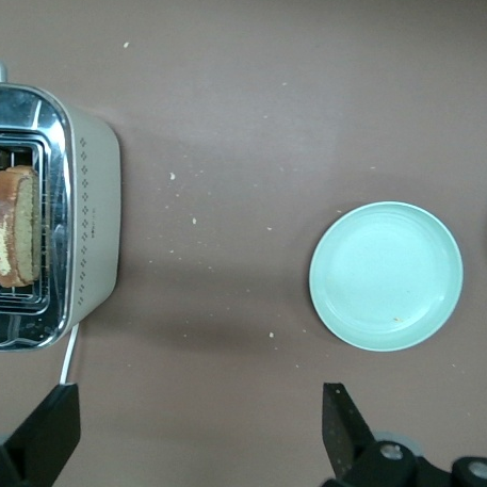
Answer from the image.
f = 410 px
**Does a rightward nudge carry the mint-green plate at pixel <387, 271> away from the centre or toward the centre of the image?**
Away from the centre.

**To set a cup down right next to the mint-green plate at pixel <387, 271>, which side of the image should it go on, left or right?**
Right.

